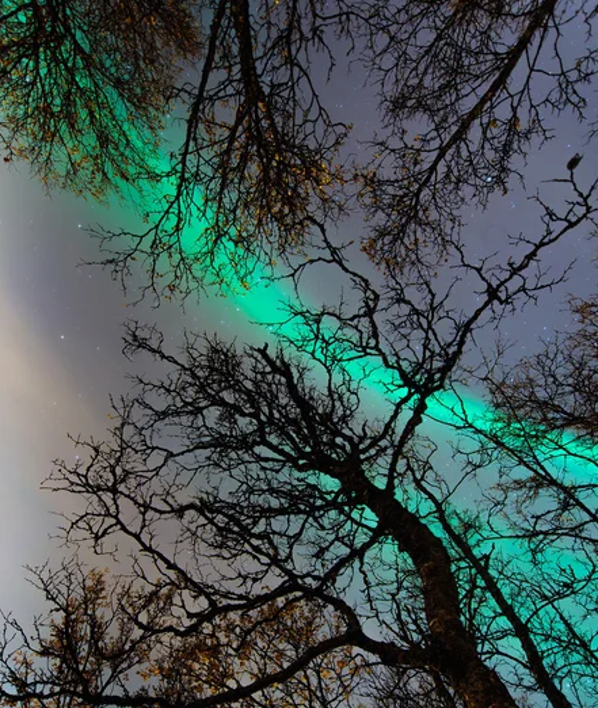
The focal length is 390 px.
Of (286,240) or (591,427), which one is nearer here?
(286,240)

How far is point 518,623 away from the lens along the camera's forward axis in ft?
16.1

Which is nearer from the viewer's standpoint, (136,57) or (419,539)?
(419,539)

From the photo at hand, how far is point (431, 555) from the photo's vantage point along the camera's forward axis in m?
3.77

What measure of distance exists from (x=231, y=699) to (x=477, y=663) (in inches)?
71.9

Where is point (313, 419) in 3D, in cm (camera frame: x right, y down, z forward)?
(19, 81, 472)

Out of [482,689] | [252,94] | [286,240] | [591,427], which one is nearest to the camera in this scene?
[482,689]

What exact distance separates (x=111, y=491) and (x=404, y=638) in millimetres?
3130

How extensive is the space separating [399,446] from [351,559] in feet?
3.98

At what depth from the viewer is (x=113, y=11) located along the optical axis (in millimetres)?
4427

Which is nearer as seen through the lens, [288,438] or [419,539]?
[419,539]

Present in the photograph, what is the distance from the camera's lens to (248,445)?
4932 mm

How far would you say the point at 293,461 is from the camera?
15.8ft

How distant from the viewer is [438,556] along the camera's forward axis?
374 centimetres

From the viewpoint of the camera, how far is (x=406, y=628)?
9.04 feet

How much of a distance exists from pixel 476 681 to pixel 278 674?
1.47 metres

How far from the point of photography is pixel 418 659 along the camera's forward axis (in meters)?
2.72

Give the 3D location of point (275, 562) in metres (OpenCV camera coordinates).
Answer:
(-0.19, 1.77, 3.24)

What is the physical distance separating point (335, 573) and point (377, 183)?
4.04m

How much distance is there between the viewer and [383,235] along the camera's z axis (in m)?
4.72

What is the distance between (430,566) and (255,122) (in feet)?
15.0

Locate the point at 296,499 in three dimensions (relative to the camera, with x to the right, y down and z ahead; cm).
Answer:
(-3, 162, 424)

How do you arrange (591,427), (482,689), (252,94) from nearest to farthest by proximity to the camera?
(482,689), (252,94), (591,427)
